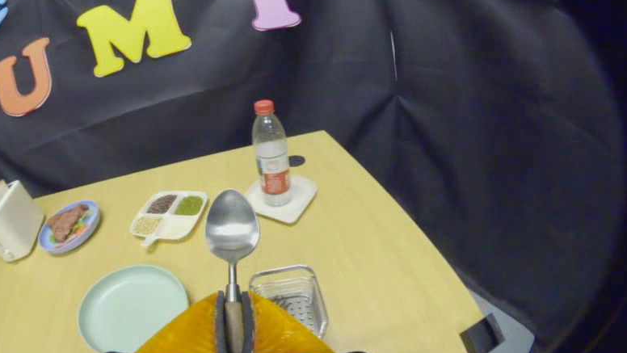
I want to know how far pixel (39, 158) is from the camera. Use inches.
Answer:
Somewhere near 22.2 in.
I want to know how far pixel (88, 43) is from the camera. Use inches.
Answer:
Somewhere near 19.9 in.
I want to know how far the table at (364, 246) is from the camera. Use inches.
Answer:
Somewhere near 16.9 in.
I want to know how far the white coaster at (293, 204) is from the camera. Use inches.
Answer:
Somewhere near 20.7 in.
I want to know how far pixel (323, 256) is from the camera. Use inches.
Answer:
Somewhere near 16.3 in.
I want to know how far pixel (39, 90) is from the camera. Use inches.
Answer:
Somewhere near 18.4 in.
